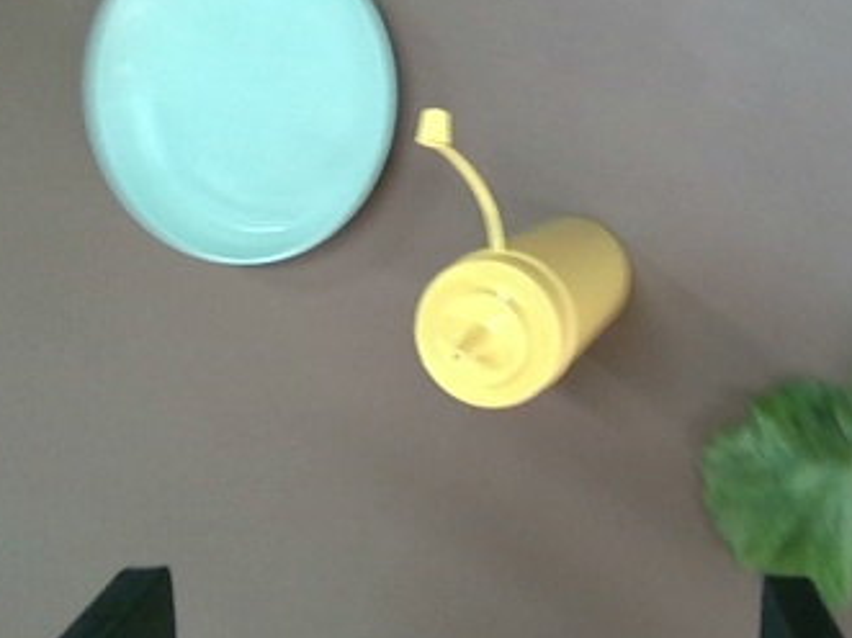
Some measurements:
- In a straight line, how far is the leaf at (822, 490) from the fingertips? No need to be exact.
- The leaf at (822, 490) sits 0.38 m from the gripper's fingertips.
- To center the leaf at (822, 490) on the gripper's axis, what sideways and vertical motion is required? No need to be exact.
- Aligning the claw with the leaf at (822, 490) in the gripper frame takes 0.16 m right and 0.11 m down.
